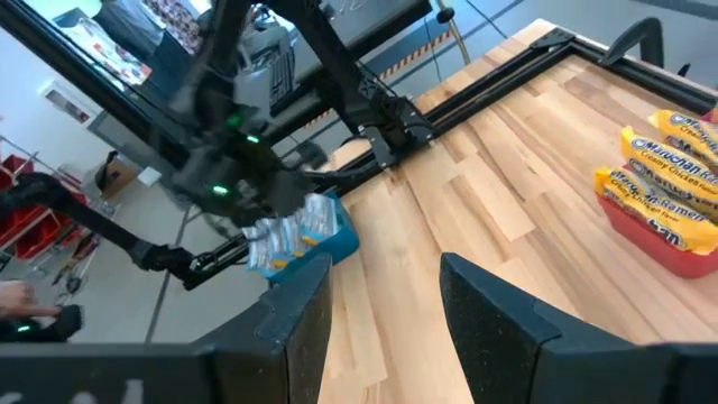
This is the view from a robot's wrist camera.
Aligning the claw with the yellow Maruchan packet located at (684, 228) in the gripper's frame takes 29.2 centimeters right and 8.1 centimeters down.
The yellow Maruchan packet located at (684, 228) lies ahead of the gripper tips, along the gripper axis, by 20.8 centimeters.
